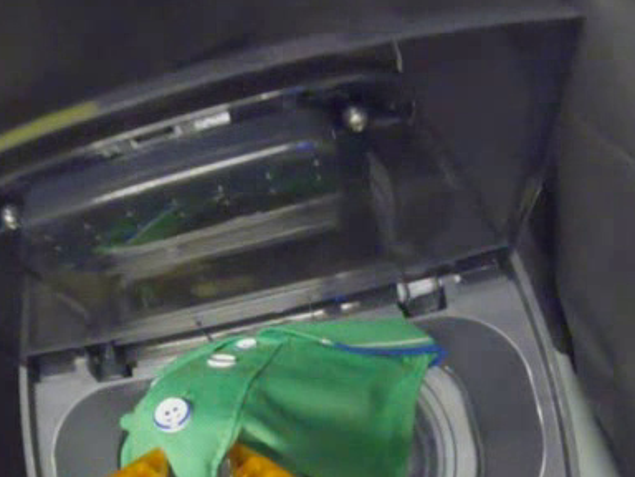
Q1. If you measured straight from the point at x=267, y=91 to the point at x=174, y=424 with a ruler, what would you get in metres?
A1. Around 0.141 meters.

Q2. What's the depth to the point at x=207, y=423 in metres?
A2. Around 0.130 meters.

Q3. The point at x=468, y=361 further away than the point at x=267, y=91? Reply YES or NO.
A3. YES.

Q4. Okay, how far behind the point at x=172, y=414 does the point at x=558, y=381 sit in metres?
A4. Around 0.189 meters.

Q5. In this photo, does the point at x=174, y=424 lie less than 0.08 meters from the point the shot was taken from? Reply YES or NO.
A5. NO.

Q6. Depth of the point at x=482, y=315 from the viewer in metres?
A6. Around 0.362 meters.

